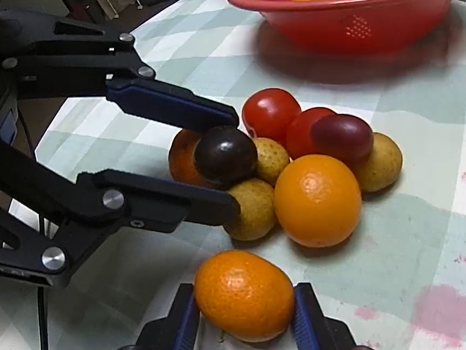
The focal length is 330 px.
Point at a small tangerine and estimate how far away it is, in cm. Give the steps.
Position in the image: (244, 295)
Opposite edges: (198, 268), (290, 322)
Apparent size = √((290 − 198)² + (322 − 268)²) = 107 px
Real size ≈ 3.6 cm
Depth = focal length × real size / apparent size = 330 × 3.6 / 107 = 11.1 cm
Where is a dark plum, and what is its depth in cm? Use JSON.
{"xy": [225, 155], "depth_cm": 13.3}
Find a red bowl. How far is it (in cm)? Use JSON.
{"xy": [356, 25], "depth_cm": 16.5}
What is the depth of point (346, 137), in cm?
12.0
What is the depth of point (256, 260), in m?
0.111
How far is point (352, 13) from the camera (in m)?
0.155
